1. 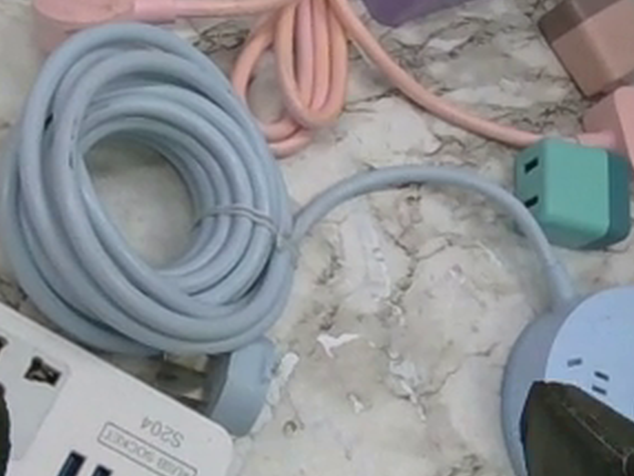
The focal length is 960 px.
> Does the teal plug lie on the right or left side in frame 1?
right
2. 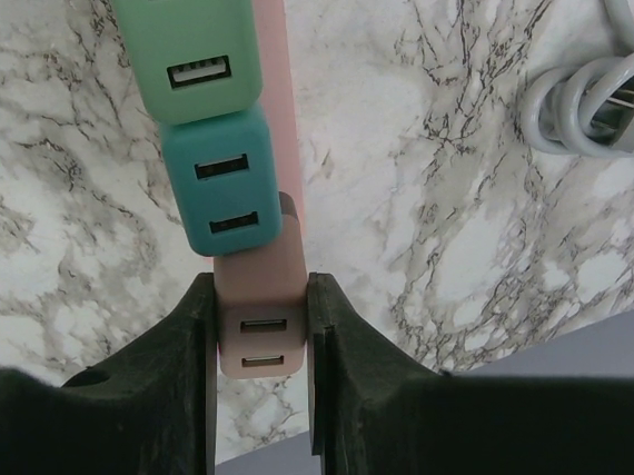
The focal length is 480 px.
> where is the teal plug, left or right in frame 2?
left
